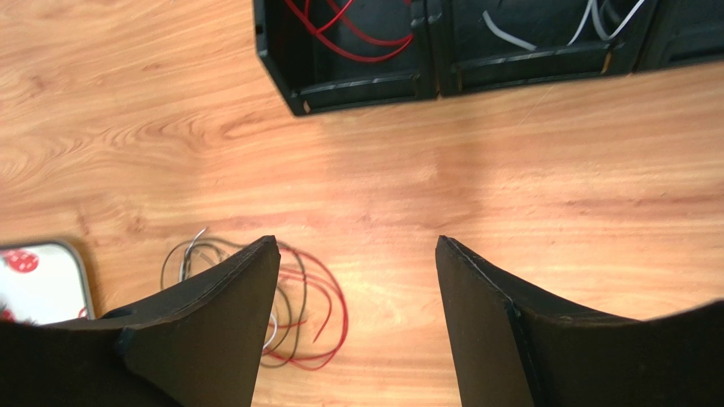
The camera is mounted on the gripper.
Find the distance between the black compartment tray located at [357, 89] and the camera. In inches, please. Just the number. 10.9
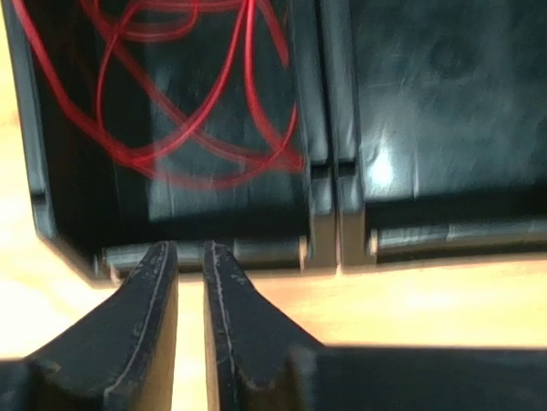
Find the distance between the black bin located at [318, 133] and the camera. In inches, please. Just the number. 8.5
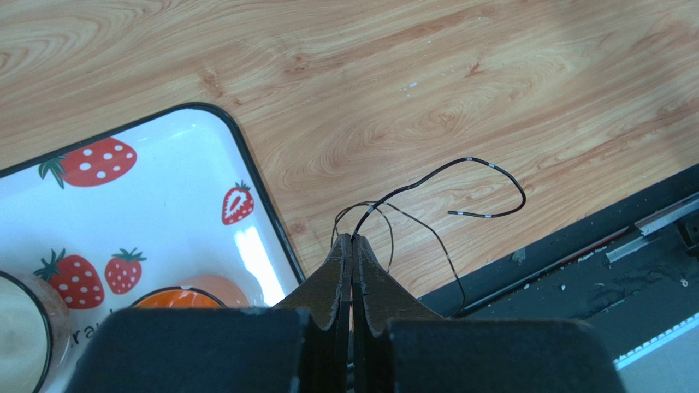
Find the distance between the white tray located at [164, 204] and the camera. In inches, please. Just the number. 13.3
